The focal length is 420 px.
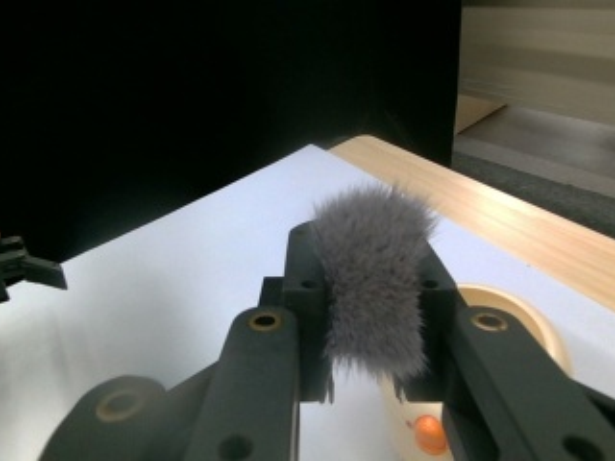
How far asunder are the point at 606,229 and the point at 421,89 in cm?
71.9

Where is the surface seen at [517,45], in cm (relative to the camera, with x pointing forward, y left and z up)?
(136.3, -70.0, 61.6)

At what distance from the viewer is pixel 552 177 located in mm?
1506

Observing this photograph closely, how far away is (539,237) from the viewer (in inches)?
17.02

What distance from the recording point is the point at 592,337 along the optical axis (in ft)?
1.02

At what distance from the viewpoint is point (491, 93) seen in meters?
1.54

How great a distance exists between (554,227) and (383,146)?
29.4 cm

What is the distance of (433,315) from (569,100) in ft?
5.10

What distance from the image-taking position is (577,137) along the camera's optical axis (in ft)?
5.27

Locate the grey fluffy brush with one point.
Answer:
(375,279)

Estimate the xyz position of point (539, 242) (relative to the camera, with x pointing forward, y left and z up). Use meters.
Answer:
(0.426, -0.240, -0.013)

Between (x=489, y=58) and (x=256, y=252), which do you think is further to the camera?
(x=489, y=58)

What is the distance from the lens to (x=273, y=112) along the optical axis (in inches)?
37.20

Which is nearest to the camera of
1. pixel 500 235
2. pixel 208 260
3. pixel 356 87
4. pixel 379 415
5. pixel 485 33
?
pixel 379 415

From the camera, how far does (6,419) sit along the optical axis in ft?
1.24

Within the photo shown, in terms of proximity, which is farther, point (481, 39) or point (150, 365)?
point (481, 39)

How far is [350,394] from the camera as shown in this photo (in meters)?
0.32

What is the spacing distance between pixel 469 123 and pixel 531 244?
62.55 inches
